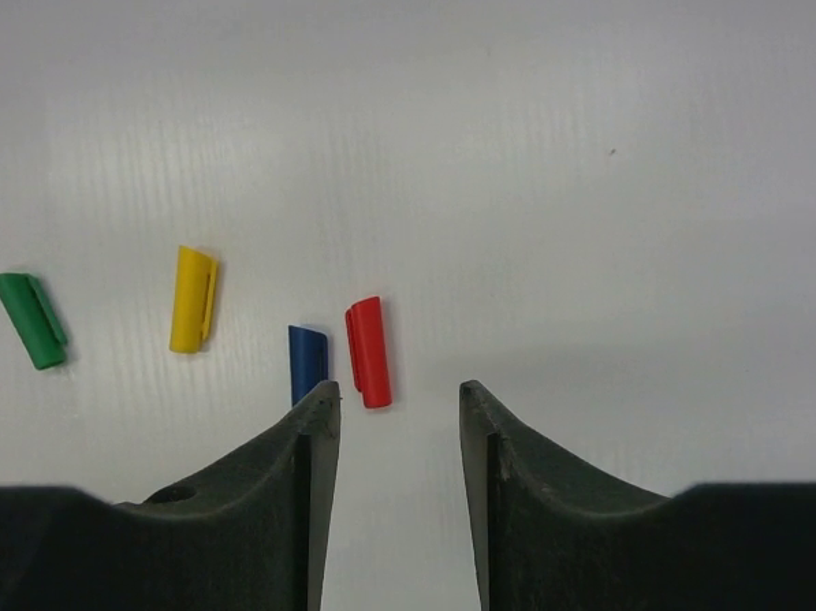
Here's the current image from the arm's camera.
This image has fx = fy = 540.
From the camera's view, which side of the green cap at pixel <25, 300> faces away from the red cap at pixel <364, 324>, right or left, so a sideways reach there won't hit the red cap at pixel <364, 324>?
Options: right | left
left
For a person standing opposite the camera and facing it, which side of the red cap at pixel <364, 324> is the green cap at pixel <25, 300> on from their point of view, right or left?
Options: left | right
right
